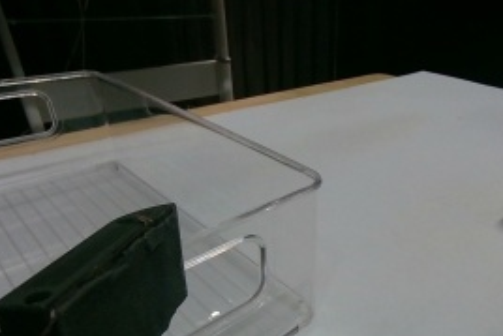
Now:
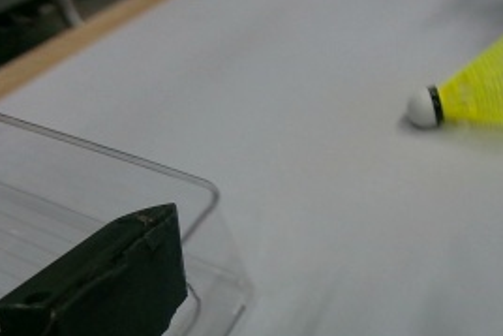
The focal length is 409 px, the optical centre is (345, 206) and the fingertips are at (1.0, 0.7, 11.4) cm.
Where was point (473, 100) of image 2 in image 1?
out of view
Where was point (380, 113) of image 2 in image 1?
[481, 210]
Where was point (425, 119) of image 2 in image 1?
out of view
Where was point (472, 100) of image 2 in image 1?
out of view
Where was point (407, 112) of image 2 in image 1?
out of view
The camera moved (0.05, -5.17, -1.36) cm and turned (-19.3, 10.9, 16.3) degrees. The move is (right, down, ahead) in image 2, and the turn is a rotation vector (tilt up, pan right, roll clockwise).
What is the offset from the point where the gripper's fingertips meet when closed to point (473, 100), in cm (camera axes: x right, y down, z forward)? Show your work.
Match in image 1: out of view, so can't triangulate
Depth ≈ 28.7 cm
Right of the camera = (x − centre x) × depth / focal length = (473 − 345) × 28.7 / 409 = 9.0 cm
Down from the camera = (y − centre y) × depth / focal length = (100 − 206) × 28.7 / 409 = -7.4 cm
From the fingertips = (right, down, depth) − fingertips = (9.0, -7.4, 28.7) − (1.0, 0.7, 11.4) = (8.0, -8.1, 17.3) cm
Would the fingertips close on that exact spot? no
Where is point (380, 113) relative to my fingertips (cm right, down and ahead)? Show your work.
Match in image 1: (481, 210)
Lens distortion: small
Corrected for the turn = (481, 210) rotated by (19.3, -10.9, -16.3) degrees = (381, 42)
Parallax in y = 42 − 113 = -71 px
Pixels from centre = 42 − 206 = -164 px
Depth = (focal length × move down − pixels from centre × move ahead) / parallax = (409 × (-5.17) − (-164) × (-1.36)) / (-71) = (-2114.53 − 223.04) / (-71) = -2337.57 / (-71) = 32.9 cm
Right of the camera = (x − centre x) × depth / focal length = (380 − 345) × 32.9 / 409 = 2.8 cm
Down from the camera = (y − centre y) × depth / focal length = (113 − 206) × 32.9 / 409 = -7.5 cm
From the fingertips = (right, down, depth) − fingertips = (2.8, -7.5, 32.9) − (1.0, 0.7, 11.4) = (1.8, -8.2, 21.5) cm
Would the fingertips close on that exact spot? no
